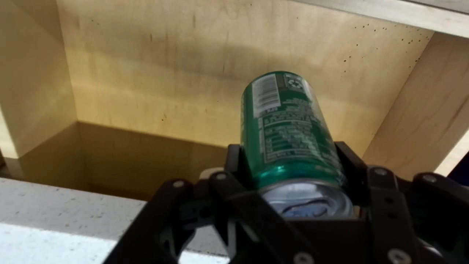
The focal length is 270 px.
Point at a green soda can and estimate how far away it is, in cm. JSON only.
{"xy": [294, 161], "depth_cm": 12.1}
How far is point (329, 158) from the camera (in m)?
0.129
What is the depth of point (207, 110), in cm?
28.9
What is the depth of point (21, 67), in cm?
22.0
